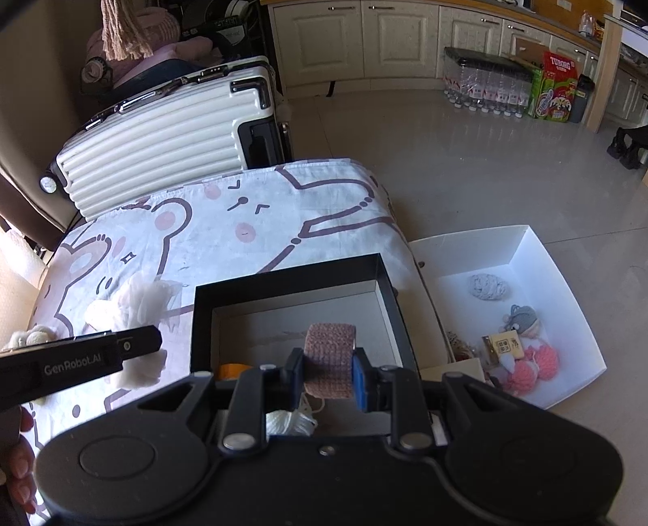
1. What depth does the camera see pixel (290, 36) at?
around 90.4 cm
2. Of pixel (505, 63) and pixel (370, 284), which one is farther from the camera?
pixel (505, 63)
3. What's the distance to pixel (358, 66) from the camera position?
around 104.5 cm
